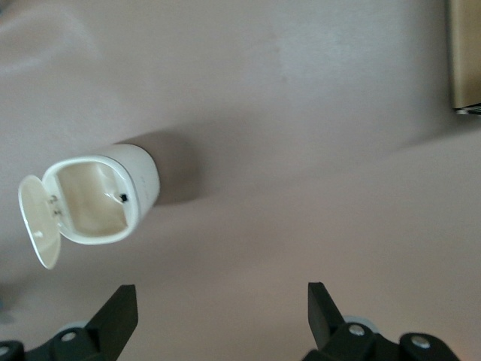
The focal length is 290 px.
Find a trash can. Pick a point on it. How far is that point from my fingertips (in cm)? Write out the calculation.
Where the fingertips would meet: pixel (225, 280), depth ≈ 15.5 cm
Trash can: pixel (92, 198), depth ≈ 49.1 cm
Forward = object depth - fingertip depth = 49.1 - 15.5 = 33.6 cm
Right of the fingertips ≈ -24.8 cm
Down from the fingertips ≈ -2.3 cm
Distance = √(forward² + right² + down²) = √(33.6² + (-24.8)² + (-2.3)²) = 41.8 cm
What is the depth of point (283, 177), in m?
0.525
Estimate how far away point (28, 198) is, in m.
0.356
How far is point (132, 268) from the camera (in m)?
0.596
